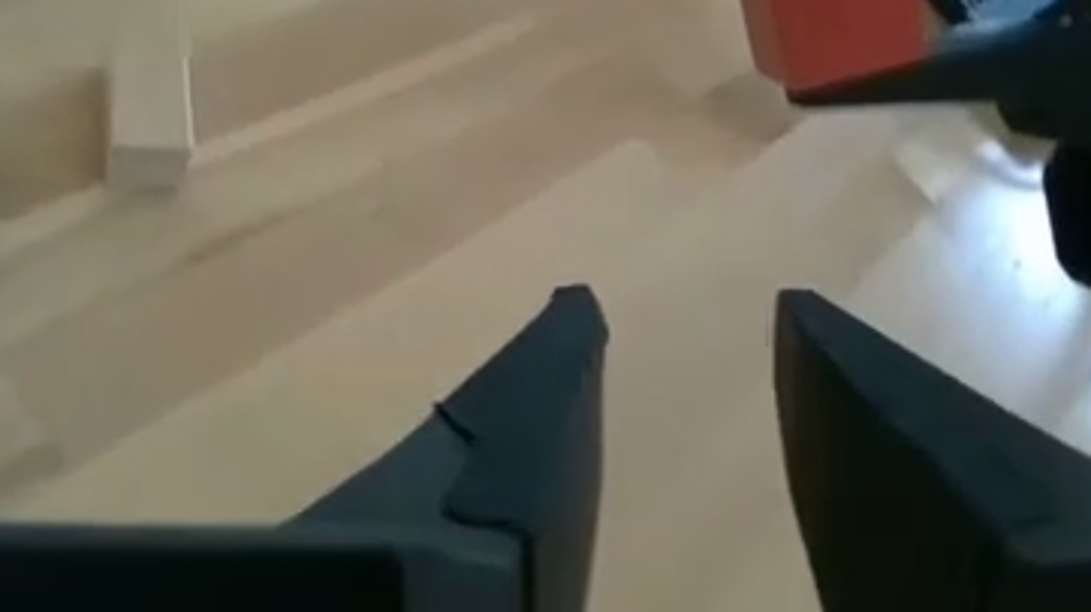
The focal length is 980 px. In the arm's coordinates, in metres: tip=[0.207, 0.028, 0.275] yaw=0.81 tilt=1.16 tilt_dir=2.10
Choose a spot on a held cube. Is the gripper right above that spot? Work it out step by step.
Held cube: pixel (836, 4)
Spot straight below the gripper: below the picture
Error right in the picture ~ 0.051 m
Error up in the picture ~ 0.099 m
Picture right, in the arm's axes = (cos(yaw), sin(yaw)) = (cos(0.81), sin(0.81)) = (0.689, 0.724)
Picture up, in the arm's axes = (-sin(yaw), cos(yaw)) = (-0.724, 0.689)
Move = error right * picture right + error up * picture up = 0.051 * (0.689, 0.724) + 0.099 * (-0.724, 0.689) = (-0.037, 0.105) m
New position = tip + move = (0.207, 0.028) + (-0.037, 0.105) = (0.170, 0.133) m
Length of the move = sqrt((-0.037)**2 + 0.105**2) = 0.111 m
Lined up (within 0.02 m)? 0.111 >= 0.02, so no
